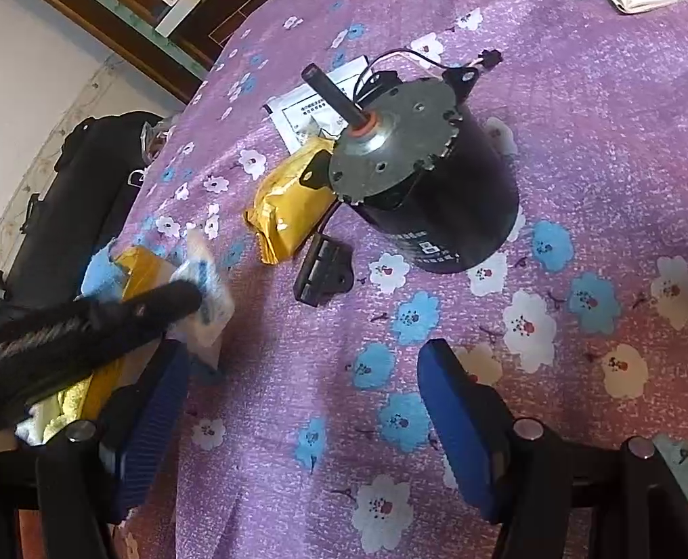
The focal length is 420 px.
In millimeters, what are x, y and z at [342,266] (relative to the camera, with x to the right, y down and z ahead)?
(0, -6, 197)

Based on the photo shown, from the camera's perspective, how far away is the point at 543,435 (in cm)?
7.7

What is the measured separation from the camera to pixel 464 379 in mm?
97

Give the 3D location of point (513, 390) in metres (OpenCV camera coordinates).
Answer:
(0.056, 0.037, 0.126)

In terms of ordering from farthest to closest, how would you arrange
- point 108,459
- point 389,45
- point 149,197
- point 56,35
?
point 56,35
point 149,197
point 389,45
point 108,459

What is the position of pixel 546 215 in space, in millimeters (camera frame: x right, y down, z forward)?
(77, -23, 144)

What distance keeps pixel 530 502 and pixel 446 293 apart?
0.107 meters

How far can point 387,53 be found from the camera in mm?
250

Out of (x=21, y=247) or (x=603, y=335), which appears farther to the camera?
(x=21, y=247)

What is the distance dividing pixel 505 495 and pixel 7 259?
5.317 feet

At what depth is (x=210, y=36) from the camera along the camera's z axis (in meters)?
1.263

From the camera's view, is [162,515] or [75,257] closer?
[162,515]

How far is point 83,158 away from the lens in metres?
1.237

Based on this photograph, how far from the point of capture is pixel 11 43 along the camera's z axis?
3.680 ft

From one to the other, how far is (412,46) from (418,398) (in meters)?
0.209

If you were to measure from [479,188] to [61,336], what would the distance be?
15.1cm

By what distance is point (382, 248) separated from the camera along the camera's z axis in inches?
7.61

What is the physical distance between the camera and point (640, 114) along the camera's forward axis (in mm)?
126

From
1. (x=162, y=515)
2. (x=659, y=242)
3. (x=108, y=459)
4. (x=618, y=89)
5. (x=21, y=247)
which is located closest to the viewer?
(x=108, y=459)

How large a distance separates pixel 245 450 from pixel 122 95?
1.907m

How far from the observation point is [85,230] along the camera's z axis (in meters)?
1.182

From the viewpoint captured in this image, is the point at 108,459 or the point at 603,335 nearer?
the point at 108,459

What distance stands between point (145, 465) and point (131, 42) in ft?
6.048
